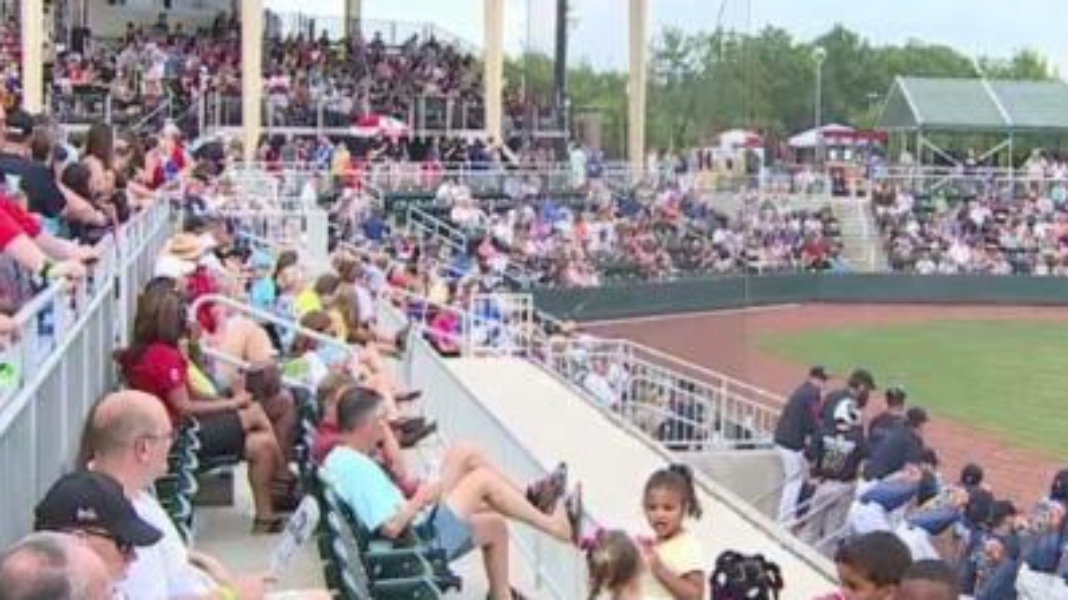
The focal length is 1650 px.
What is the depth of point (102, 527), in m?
3.445
